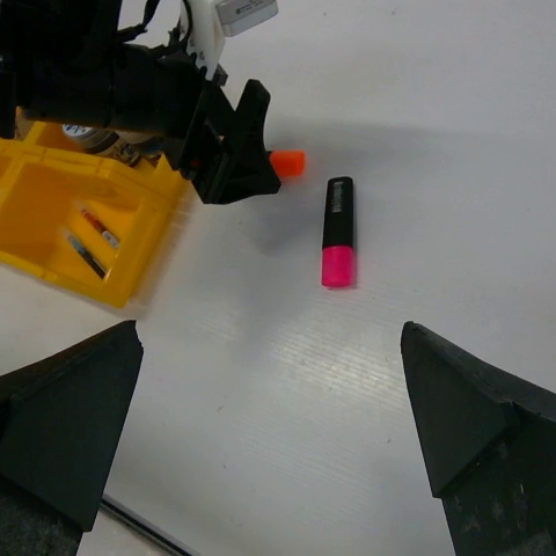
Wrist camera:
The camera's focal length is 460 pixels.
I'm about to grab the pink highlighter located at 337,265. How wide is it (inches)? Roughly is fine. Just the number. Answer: 1
